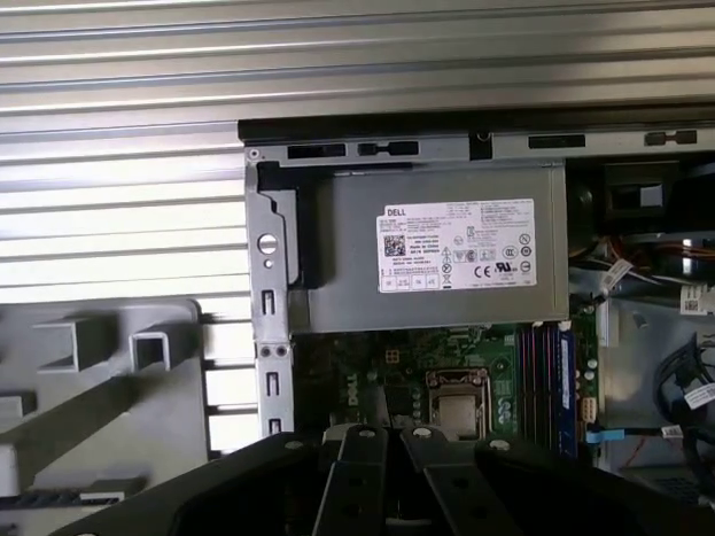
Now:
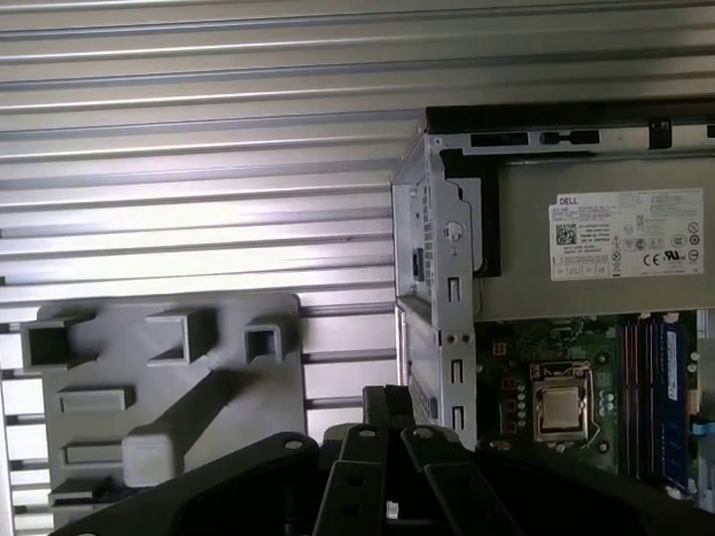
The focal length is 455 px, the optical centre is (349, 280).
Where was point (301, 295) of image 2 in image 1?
[201, 302]
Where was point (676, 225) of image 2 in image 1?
[507, 236]
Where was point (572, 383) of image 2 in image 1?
[468, 391]
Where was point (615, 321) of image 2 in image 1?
[514, 329]
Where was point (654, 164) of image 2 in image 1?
[483, 175]
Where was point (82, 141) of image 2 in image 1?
out of view
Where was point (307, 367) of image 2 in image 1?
[208, 374]
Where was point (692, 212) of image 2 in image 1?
[523, 224]
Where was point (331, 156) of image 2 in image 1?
[228, 164]
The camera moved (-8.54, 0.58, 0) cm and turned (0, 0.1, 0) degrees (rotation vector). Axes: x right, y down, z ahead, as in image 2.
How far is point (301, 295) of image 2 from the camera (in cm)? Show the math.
Same point in image 1: (201, 302)
Lens distortion: small
Corrected for the turn = (201, 302) rotated by (0, -0.1, 0) degrees = (200, 302)
Parallax in x = 200 - 301 = -101 px
Pixels from centre = 200 - 349 = -149 px
Depth = (focal length * move right - pixels from centre * move ahead) / parallax = (455 * (-8.54) - (-149) * 0) / (-101) = (-3885.7 - 0) / (-101) = -3885.7 / (-101) = 38.5 cm
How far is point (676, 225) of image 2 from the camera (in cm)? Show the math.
Same point in image 1: (507, 236)
Lens distortion: small
Corrected for the turn = (507, 236) rotated by (0, -0.1, 0) degrees = (506, 236)
Parallax in x = 506 - 676 = -170 px
Pixels from centre = 506 - 349 = 157 px
Depth = (focal length * move right - pixels from centre * move ahead) / parallax = (455 * (-8.54) - 157 * 0) / (-170) = (-3885.7 - 0) / (-170) = -3885.7 / (-170) = 22.9 cm
